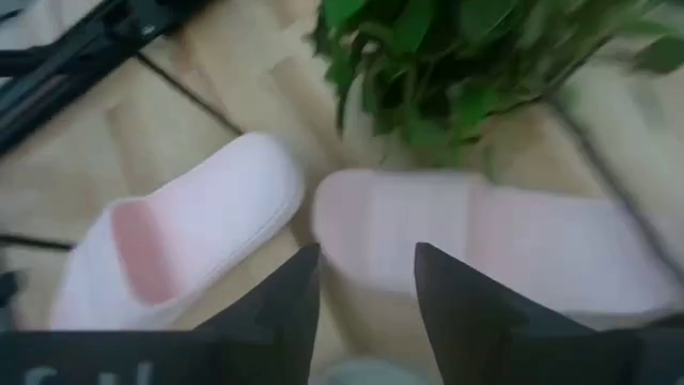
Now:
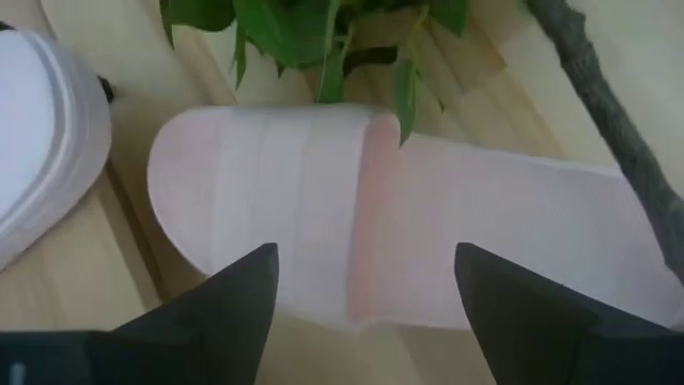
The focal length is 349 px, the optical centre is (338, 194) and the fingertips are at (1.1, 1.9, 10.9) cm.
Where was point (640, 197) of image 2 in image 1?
[641, 228]
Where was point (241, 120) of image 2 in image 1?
[382, 180]
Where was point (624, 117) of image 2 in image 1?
[623, 180]
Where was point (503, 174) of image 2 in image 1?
[554, 211]
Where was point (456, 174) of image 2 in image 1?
[525, 211]
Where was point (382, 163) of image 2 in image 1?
[477, 206]
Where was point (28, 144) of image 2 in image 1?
[269, 196]
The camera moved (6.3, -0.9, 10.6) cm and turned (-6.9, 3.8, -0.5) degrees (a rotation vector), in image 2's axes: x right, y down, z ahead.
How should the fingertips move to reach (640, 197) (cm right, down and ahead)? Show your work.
Match in image 1: (641, 228)
Lens distortion: small, but the parallax is too slight for a reliable depth
Depth ≈ 10.9 cm
Right of the camera ≈ 9.6 cm
Down from the camera ≈ 0.1 cm
From the fingertips = (right, down, depth) - fingertips = (9.6, 0.1, 10.9) - (1.1, 1.9, 10.9) = (8.5, -1.8, 0.0) cm
Between the fingers? no
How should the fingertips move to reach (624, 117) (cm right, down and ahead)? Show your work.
Match in image 1: (623, 180)
Lens distortion: small, but the parallax is too slight for a reliable depth
Depth ≈ 10.6 cm
Right of the camera = (x - centre x) * depth / focal length = (624 - 338) * 10.6 / 349 = 8.7 cm
Down from the camera = (y - centre y) * depth / focal length = (117 - 194) * 10.6 / 349 = -2.3 cm
From the fingertips = (right, down, depth) - fingertips = (8.7, -2.3, 10.6) - (1.1, 1.9, 10.9) = (7.6, -4.2, -0.3) cm
Between the fingers? no
